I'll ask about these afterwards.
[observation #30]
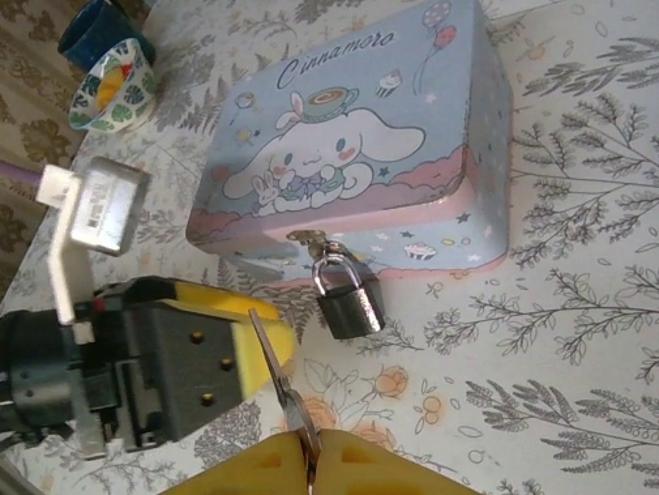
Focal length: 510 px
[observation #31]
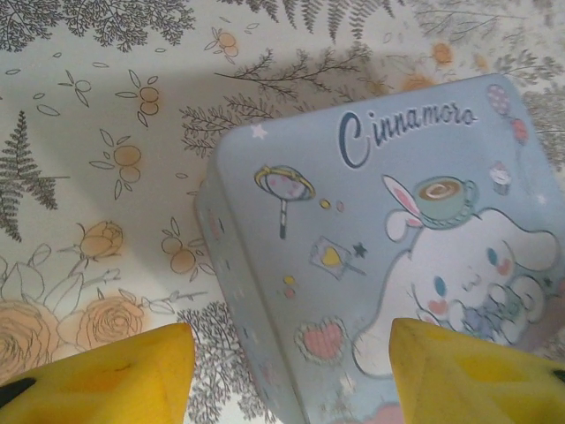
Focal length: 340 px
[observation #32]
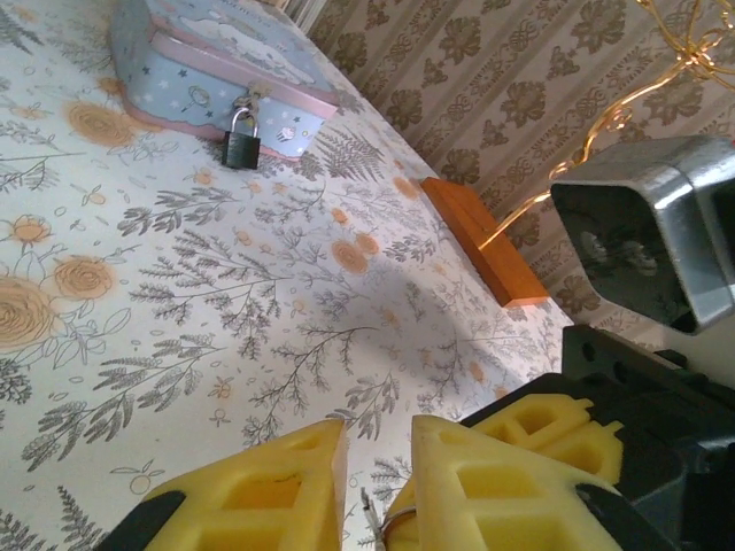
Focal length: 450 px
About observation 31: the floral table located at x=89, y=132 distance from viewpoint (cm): 17.1
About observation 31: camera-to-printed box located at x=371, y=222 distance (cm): 13.2
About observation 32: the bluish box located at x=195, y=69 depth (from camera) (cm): 33.7
